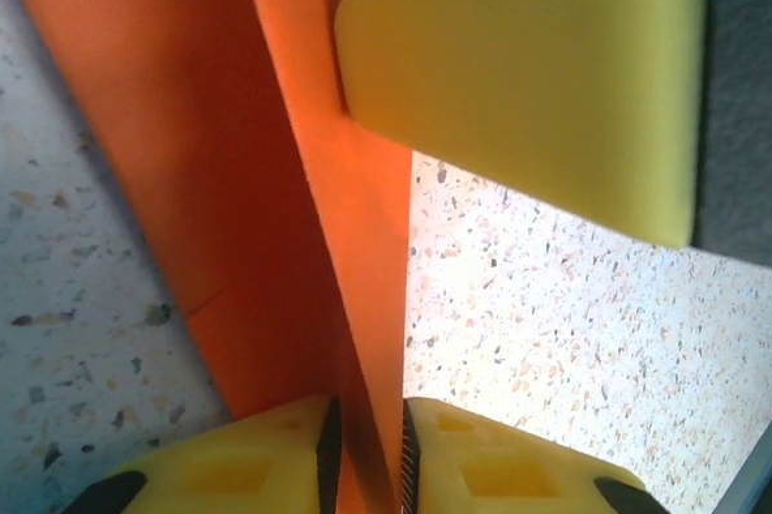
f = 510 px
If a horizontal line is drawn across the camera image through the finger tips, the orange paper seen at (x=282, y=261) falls above it.
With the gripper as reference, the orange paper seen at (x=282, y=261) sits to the left.
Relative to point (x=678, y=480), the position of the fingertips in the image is higher.
